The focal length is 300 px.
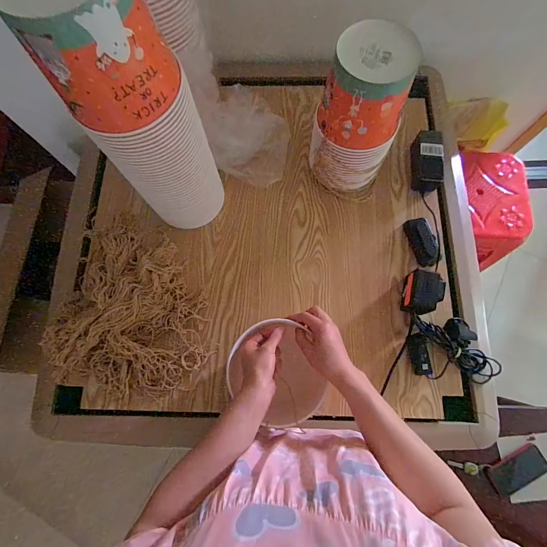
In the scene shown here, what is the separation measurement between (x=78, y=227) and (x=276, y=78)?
56.8 cm

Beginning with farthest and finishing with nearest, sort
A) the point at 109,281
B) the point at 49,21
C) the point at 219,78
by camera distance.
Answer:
1. the point at 219,78
2. the point at 109,281
3. the point at 49,21

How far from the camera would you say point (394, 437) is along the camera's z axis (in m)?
0.40

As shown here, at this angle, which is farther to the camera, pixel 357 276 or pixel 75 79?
pixel 357 276

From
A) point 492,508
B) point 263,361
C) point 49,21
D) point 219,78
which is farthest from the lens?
point 492,508

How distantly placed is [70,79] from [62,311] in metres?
0.46

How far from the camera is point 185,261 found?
64.2cm

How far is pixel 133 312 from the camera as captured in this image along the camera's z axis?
577 millimetres

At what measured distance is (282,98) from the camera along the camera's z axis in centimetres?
73.7

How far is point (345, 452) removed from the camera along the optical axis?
1.233 ft

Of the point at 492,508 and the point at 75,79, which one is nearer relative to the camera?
the point at 75,79

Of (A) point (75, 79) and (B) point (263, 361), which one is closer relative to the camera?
(A) point (75, 79)

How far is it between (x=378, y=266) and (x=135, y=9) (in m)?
0.56

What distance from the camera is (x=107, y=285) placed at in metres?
0.58

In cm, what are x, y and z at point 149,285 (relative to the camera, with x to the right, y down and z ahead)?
(-24.6, 2.3, 59.1)

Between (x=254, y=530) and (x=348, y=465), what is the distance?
0.13m

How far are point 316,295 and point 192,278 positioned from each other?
0.870ft

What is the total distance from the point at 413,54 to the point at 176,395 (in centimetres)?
71.0

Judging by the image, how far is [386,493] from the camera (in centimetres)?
29.3

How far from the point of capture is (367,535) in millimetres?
250

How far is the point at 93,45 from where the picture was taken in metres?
0.29

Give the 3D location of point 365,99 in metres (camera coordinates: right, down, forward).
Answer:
(0.143, -0.271, 0.466)

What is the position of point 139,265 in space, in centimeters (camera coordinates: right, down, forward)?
(-26.7, -1.6, 59.7)
